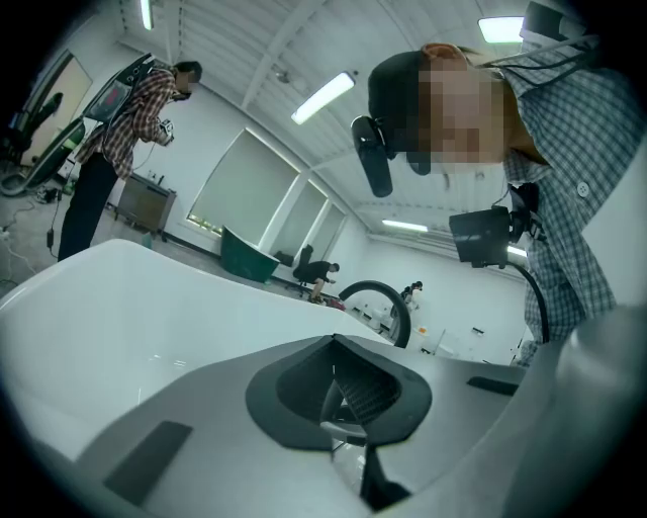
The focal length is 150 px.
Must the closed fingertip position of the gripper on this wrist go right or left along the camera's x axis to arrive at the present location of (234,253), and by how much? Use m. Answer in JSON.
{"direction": "left", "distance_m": 1.674}

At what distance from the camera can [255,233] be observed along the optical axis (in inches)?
130.72

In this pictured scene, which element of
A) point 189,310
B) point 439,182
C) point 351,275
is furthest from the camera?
point 351,275

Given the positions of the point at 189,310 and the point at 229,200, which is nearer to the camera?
the point at 189,310

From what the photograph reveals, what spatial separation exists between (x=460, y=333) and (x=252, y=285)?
4910mm

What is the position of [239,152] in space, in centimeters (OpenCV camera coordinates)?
(-189.7, -227.8, 257.4)

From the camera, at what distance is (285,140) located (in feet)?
8.96

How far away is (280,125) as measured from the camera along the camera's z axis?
8.353ft

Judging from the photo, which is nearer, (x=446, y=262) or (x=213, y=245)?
(x=213, y=245)

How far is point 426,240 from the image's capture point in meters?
3.80

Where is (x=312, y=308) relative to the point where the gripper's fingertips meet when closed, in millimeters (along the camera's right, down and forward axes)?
(-118, 297, 948)

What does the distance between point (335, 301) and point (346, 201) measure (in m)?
2.97

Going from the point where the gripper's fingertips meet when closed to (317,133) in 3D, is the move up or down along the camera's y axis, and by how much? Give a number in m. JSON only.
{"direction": "up", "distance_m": 2.500}

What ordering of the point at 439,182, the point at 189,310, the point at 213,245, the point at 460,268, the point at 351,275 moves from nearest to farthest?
1. the point at 189,310
2. the point at 439,182
3. the point at 213,245
4. the point at 460,268
5. the point at 351,275

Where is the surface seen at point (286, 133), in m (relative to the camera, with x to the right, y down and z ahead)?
(-0.902, -2.733, 2.679)

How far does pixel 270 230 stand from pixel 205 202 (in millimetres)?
1533

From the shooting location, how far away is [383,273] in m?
4.78

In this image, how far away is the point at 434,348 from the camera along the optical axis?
317.9cm

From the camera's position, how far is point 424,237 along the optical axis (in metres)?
3.85

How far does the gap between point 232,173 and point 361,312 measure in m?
5.26

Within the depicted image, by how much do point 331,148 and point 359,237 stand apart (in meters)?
2.97

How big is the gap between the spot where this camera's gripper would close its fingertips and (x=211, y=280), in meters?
0.72

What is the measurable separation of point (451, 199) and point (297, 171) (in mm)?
3499

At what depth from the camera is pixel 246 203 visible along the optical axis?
301.0 cm

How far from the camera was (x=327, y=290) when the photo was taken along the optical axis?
4.80 meters

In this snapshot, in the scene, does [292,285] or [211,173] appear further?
[292,285]

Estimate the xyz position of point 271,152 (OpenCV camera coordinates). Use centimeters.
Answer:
(-130.4, -245.6, 295.4)
